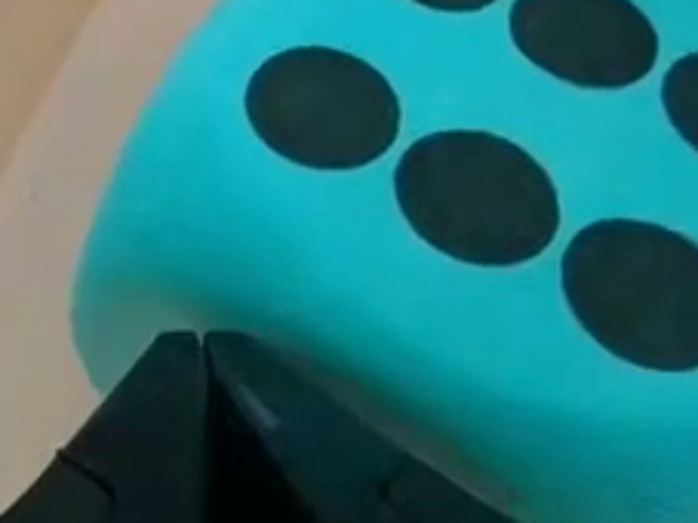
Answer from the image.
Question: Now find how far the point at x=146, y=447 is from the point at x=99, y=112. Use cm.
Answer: Roughly 14.1 centimeters in a straight line.

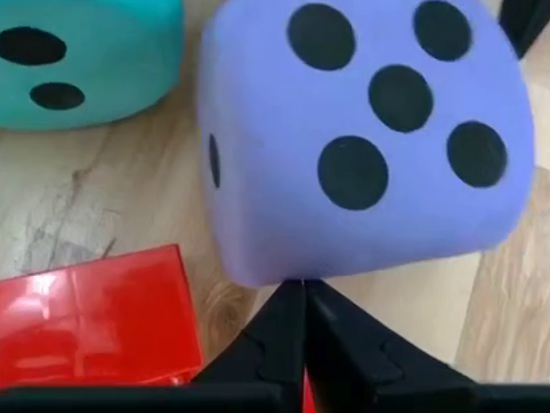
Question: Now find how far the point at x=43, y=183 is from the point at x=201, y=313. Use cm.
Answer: Roughly 7.5 centimeters in a straight line.

